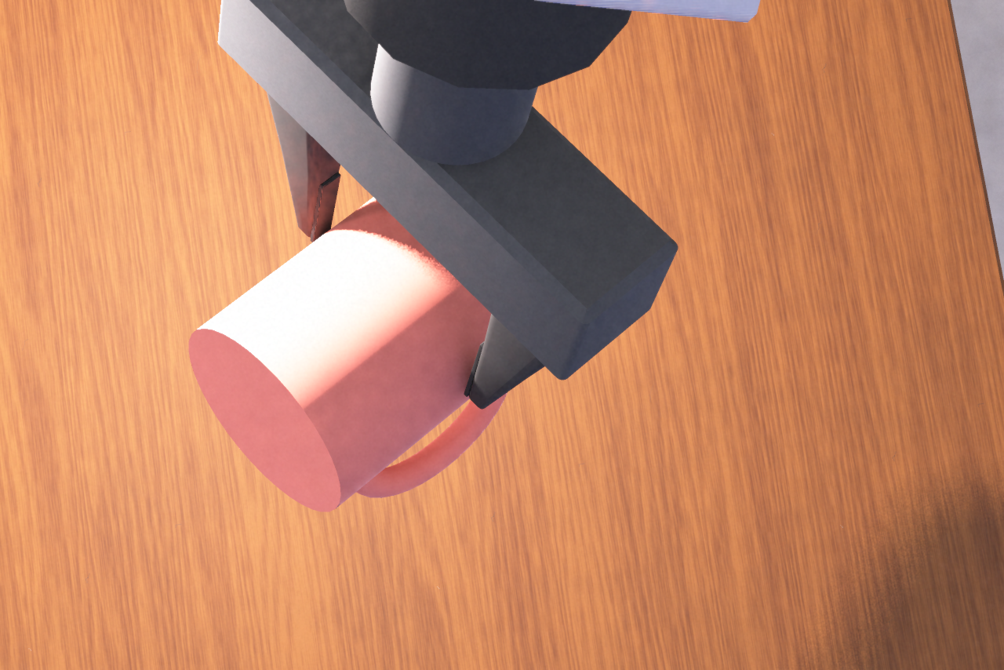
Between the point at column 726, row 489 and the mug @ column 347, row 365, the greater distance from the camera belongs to the point at column 726, row 489.
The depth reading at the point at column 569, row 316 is 61 cm.
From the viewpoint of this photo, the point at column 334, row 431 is 69 cm away.
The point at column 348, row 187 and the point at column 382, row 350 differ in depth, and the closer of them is the point at column 382, row 350.
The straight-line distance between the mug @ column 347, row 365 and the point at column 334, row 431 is 2 cm.
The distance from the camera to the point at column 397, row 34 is 54 cm.
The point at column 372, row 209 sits 73 cm from the camera.
